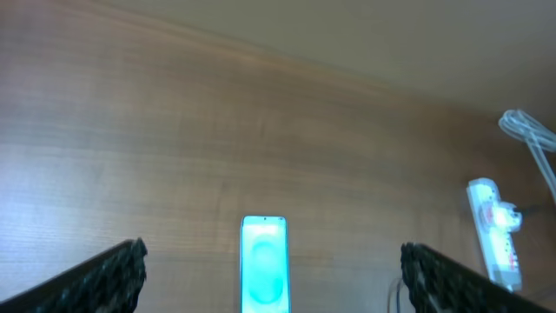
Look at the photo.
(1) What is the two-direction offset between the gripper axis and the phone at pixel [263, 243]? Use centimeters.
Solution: Left by 2 centimeters, down by 22 centimeters
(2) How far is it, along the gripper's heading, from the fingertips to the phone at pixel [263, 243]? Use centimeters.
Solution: 24 centimeters
